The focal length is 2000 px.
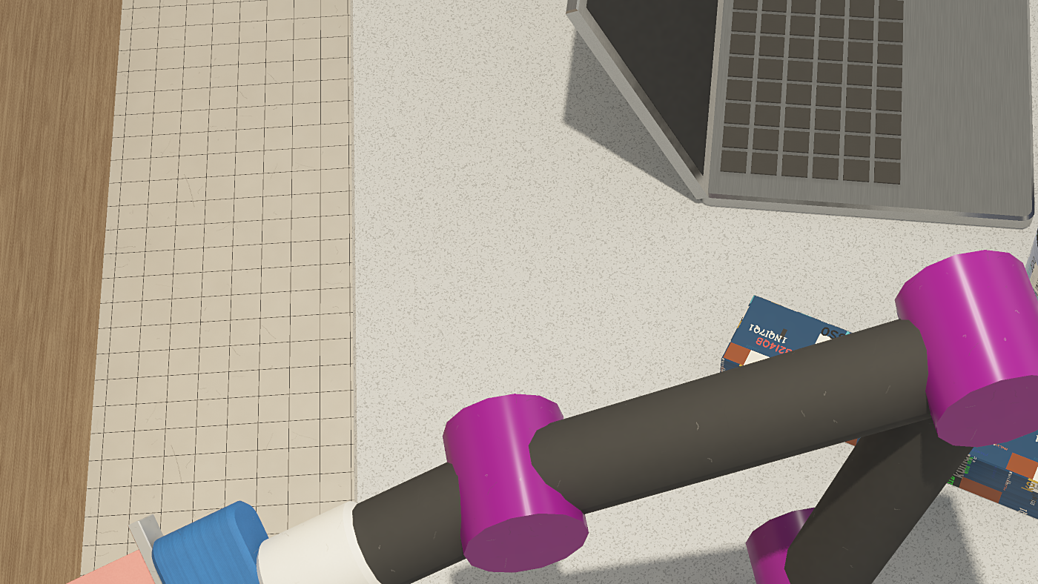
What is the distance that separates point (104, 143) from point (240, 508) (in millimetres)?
1277

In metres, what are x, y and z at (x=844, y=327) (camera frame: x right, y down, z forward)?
(0.194, 0.021, 1.196)

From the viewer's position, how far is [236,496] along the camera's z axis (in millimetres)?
1912

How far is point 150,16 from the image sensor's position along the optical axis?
2.244 metres

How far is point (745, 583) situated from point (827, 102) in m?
0.334

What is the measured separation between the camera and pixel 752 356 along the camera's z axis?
1142 mm

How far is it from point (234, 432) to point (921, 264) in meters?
0.912

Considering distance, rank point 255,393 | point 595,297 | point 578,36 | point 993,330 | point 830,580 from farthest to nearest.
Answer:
1. point 255,393
2. point 578,36
3. point 595,297
4. point 830,580
5. point 993,330

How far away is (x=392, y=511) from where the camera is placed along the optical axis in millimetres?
870

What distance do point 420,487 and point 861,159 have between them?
0.486 meters

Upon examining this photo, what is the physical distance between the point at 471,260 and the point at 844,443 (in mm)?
254

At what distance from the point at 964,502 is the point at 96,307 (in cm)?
112.4

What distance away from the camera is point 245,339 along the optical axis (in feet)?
6.586

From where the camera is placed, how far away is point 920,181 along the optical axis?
4.059ft

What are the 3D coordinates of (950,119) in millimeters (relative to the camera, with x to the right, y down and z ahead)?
(273, -109, 1262)

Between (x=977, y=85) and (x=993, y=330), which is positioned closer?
(x=993, y=330)

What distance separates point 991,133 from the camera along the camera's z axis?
1255 mm

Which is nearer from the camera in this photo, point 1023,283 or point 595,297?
point 1023,283

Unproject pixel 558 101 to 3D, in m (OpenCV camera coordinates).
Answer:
(0.026, -0.124, 1.297)

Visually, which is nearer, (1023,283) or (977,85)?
(1023,283)

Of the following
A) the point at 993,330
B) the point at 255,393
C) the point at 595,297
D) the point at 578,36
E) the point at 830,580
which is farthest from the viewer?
the point at 255,393

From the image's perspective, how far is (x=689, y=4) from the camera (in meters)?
1.263

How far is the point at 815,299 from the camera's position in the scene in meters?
1.208
